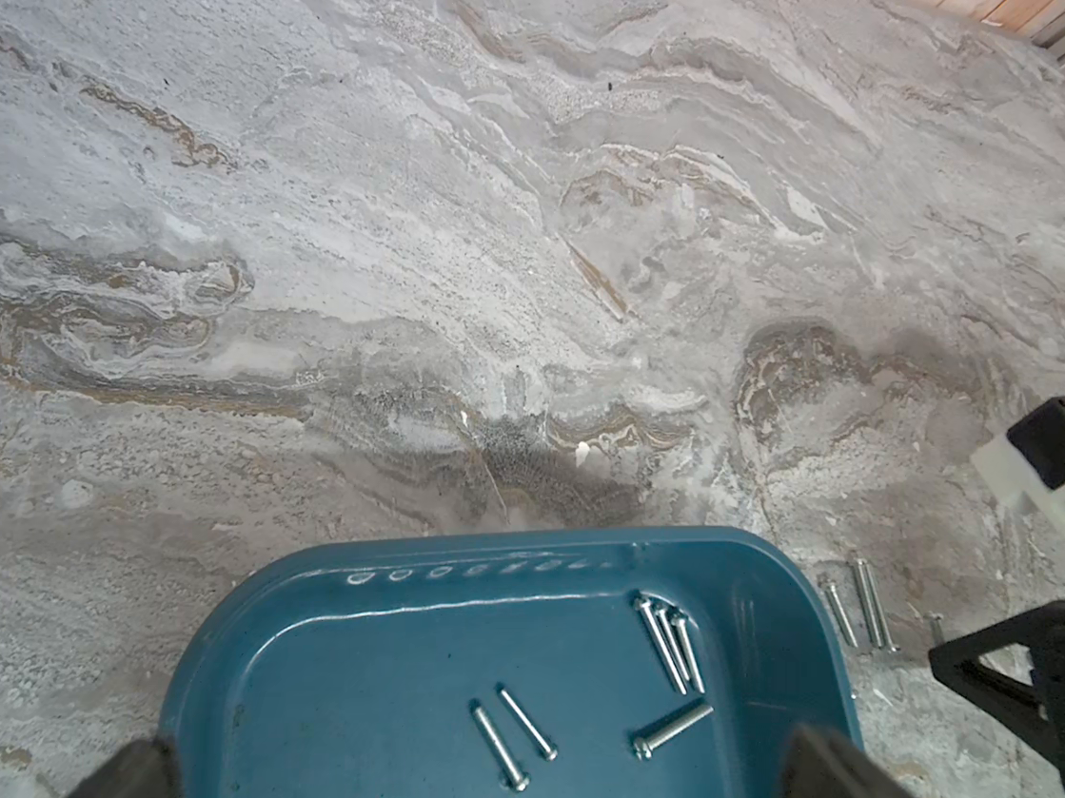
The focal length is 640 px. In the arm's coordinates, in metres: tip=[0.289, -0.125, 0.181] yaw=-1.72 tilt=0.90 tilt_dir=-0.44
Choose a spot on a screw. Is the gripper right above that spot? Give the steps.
Screw: at (512, 770)
Going straight down, the gripper lands at: (331, 700)
Error right in the picture ≈ 0.073 m
Error up in the picture ≈ -0.025 m
Picture right, in the arm's axes = (cos(yaw), sin(yaw)) = (cos(-1.72), sin(-1.72)) = (-0.149, -0.989)
Picture up, in the arm's axes = (-sin(yaw), cos(yaw)) = (0.989, -0.149)
Move = error right · picture right + error up · picture up = 0.073 · (-0.149, -0.989) + (-0.025) · (0.989, -0.149) = (-0.036, -0.068) m
Target = tip + move = (0.289, -0.125) + (-0.036, -0.068) = (0.253, -0.193) m
Distance to move = √((-0.036)² + (-0.068)²) = 0.077 m
Lined up (within 0.02 m)? 0.077 ≥ 0.02, so no
